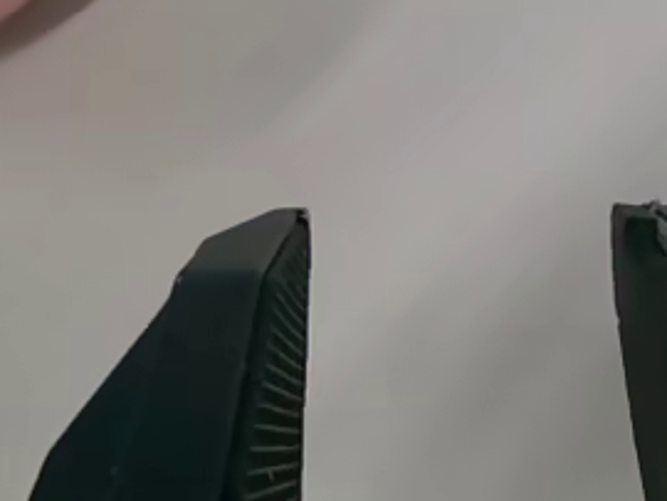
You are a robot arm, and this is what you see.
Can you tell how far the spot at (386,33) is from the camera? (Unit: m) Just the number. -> 0.266
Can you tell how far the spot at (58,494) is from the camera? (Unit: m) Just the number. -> 0.063
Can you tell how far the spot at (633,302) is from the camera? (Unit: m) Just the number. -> 0.091
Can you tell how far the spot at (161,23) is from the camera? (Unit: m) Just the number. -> 0.278
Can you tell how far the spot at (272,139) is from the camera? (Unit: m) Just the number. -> 0.254
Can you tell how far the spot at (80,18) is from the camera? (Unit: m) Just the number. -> 0.283
